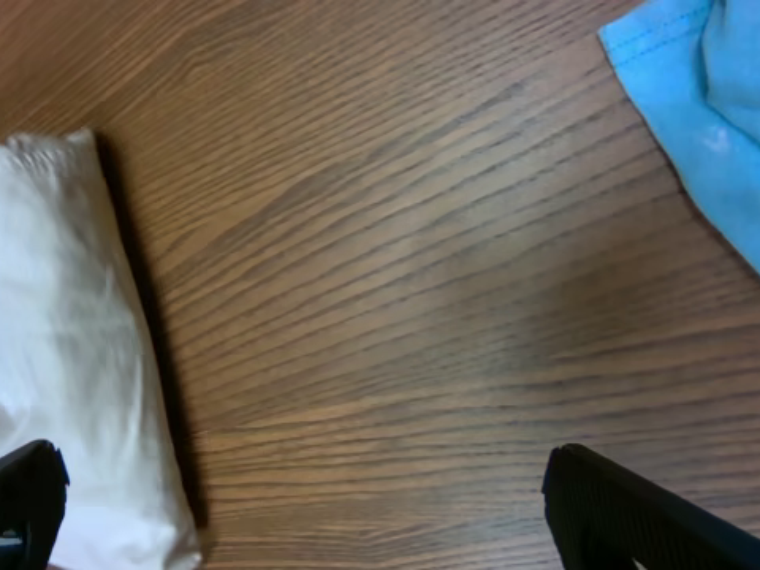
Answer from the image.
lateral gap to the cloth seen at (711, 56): Right by 14.4 cm
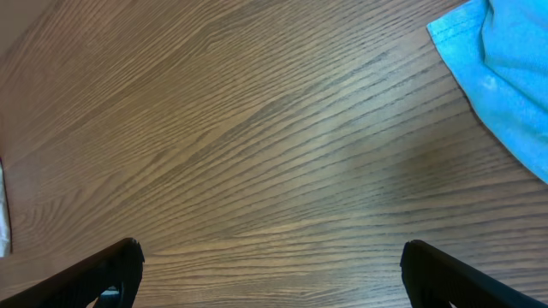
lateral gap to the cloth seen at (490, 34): Right by 14.5 cm
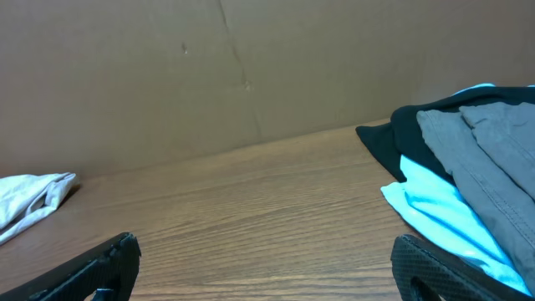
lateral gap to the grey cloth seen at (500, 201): Right by 23.5 cm
